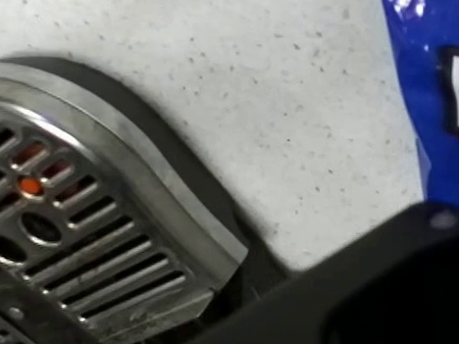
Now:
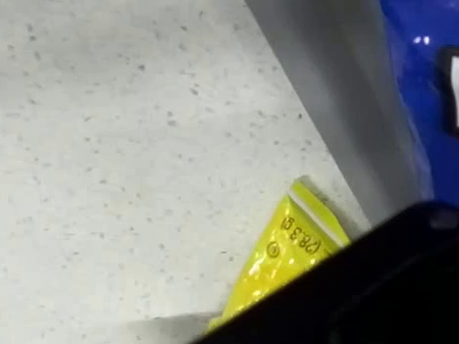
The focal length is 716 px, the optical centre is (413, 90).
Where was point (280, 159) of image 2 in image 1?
out of view
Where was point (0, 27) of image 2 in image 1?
out of view
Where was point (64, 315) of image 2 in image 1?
out of view
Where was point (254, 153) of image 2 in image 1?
out of view
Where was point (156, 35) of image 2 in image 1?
out of view
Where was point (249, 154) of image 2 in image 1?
out of view
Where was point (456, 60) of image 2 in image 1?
moved
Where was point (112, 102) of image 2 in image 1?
out of view
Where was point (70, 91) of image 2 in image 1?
out of view
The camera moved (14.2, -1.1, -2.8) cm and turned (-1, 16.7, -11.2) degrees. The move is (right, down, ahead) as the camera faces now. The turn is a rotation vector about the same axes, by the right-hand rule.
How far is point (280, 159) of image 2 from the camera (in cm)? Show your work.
In image 1: out of view, so can't triangulate
Depth by eye ~ 29.0 cm
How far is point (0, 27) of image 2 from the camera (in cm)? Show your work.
In image 1: out of view, so can't triangulate
Depth by eye ~ 26.8 cm
